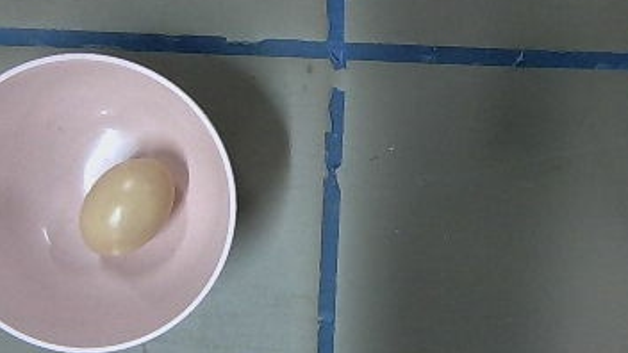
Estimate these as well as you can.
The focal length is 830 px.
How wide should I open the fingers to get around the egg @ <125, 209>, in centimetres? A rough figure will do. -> Close to 6 centimetres.
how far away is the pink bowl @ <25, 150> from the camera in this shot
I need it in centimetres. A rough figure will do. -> That's 45 centimetres.
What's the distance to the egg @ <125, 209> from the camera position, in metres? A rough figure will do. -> It's 0.44 metres away.
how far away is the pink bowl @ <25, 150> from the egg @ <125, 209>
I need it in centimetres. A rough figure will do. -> 7 centimetres
